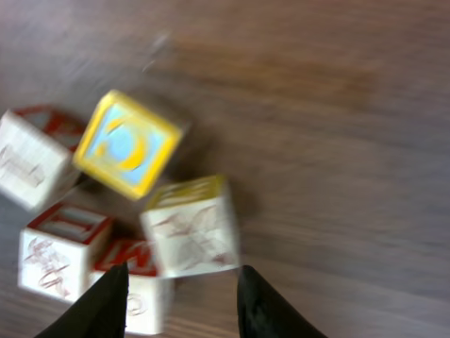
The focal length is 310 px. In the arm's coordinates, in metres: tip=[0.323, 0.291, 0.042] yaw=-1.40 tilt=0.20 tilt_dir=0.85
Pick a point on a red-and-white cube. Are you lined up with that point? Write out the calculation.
Red-and-white cube: pixel (151, 287)
Spot straight below the gripper: (189, 246)
Error right in the image: about -0.015 m
Error up in the image: about -0.020 m
Image right, in the arm's axes = (cos(yaw), sin(yaw)) = (cos(-1.40), sin(-1.40)) = (0.170, -0.985)
Image up, in the arm's axes = (-sin(yaw), cos(yaw)) = (0.985, 0.170)
Move = error right * image right + error up * image up = -0.015 * (0.170, -0.985) + (-0.020) * (0.985, 0.170) = (-0.022, 0.011) m
New position = tip + move = (0.323, 0.291) + (-0.022, 0.011) = (0.301, 0.302) m
Distance to move = sqrt((-0.022)^2 + 0.011^2) = 0.025 m
Lined up (within 0.02 m)? 0.025 >= 0.02, so no
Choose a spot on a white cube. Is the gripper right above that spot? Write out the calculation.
White cube: pixel (65, 235)
Spot straight below the gripper: (189, 246)
Error right in the image: about -0.052 m
Error up in the image: about -0.002 m
Image right, in the arm's axes = (cos(yaw), sin(yaw)) = (cos(-1.40), sin(-1.40)) = (0.170, -0.985)
Image up, in the arm's axes = (-sin(yaw), cos(yaw)) = (0.985, 0.170)
Move = error right * image right + error up * image up = -0.052 * (0.170, -0.985) + (-0.002) * (0.985, 0.170) = (-0.011, 0.051) m
New position = tip + move = (0.323, 0.291) + (-0.011, 0.051) = (0.312, 0.342) m
Distance to move = sqrt((-0.011)^2 + 0.051^2) = 0.052 m
Lined up (within 0.02 m)? 0.052 >= 0.02, so no
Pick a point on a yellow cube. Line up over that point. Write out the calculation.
Yellow cube: pixel (130, 141)
Spot straight below the gripper: (189, 246)
Error right in the image: about -0.021 m
Error up in the image: about 0.039 m
Image right, in the arm's axes = (cos(yaw), sin(yaw)) = (cos(-1.40), sin(-1.40)) = (0.170, -0.985)
Image up, in the arm's axes = (-sin(yaw), cos(yaw)) = (0.985, 0.170)
Move = error right * image right + error up * image up = -0.021 * (0.170, -0.985) + 0.039 * (0.985, 0.170) = (0.035, 0.027) m
New position = tip + move = (0.323, 0.291) + (0.035, 0.027) = (0.358, 0.318) m
Distance to move = sqrt(0.035^2 + 0.027^2) = 0.044 m
Lined up before moving (within 0.02 m)? 0.044 >= 0.02, so no
